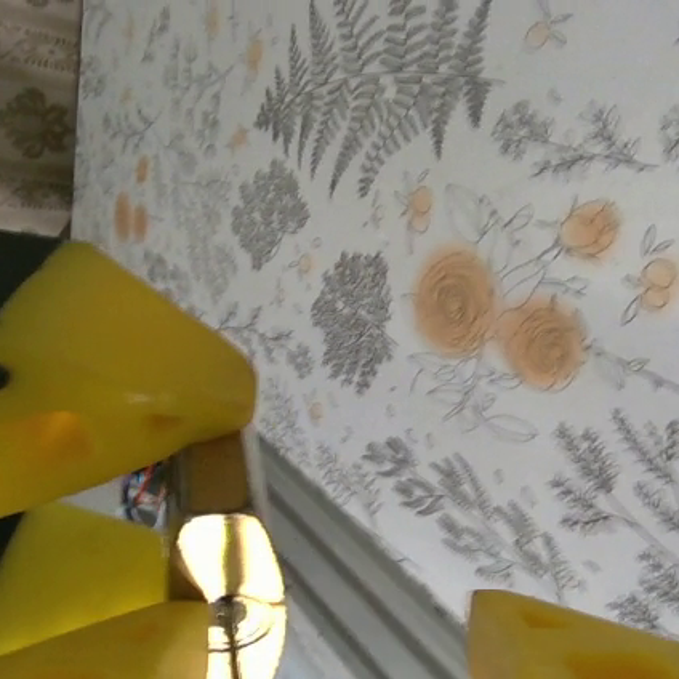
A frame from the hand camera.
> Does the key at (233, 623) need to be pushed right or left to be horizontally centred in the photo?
Right.
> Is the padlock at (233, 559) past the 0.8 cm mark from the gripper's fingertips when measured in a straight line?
Yep.
